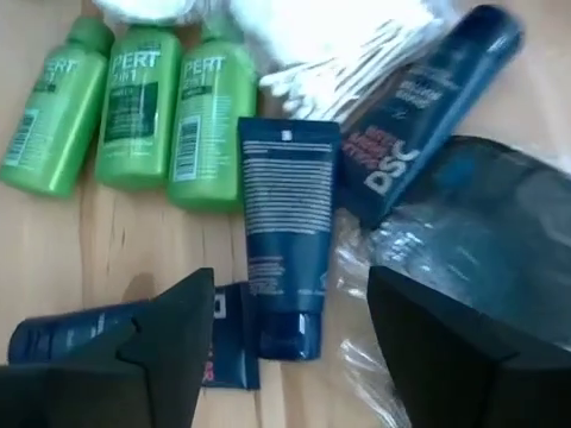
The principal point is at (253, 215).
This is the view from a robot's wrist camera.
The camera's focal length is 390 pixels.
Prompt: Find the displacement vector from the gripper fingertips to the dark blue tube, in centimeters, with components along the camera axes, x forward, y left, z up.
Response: [4.2, 0.1, 1.2]

